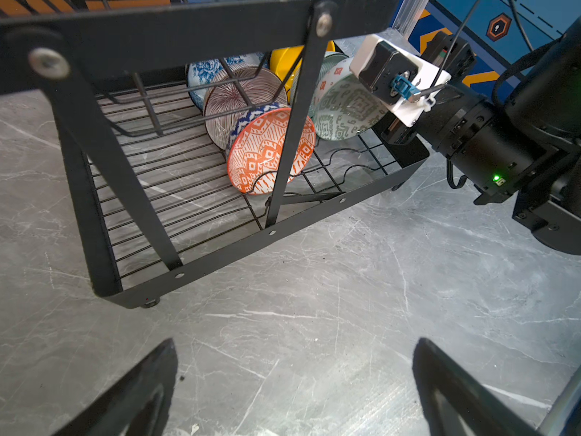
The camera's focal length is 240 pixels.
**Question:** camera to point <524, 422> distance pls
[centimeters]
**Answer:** 6 cm.

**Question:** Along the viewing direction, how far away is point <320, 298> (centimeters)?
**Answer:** 30 cm.

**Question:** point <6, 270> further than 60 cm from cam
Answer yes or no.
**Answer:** No.

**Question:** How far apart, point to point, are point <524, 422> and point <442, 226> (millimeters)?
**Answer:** 372 mm.

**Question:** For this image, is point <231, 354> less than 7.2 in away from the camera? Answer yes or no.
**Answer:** No.

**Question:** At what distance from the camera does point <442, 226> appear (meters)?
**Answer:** 0.38 m.

